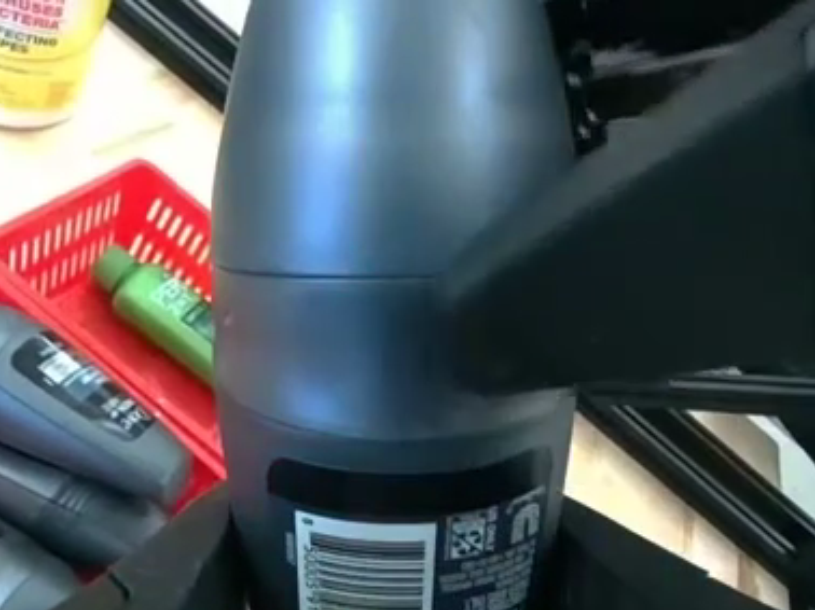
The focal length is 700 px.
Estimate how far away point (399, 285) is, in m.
0.066
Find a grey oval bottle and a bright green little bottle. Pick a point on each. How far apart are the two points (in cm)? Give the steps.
Grey oval bottle: at (397, 115), depth ≈ 6.4 cm
Bright green little bottle: at (158, 302), depth ≈ 36.7 cm
Gap in the image plane ≈ 9.5 cm
Depth gap = 36.7 - 6.4 = 30.3 cm
Straight-line distance = √(gap in the image plane² + depth gap²) = √(9.5² + 30.3²) = 31.8 cm
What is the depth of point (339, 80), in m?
0.065
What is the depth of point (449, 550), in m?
0.077
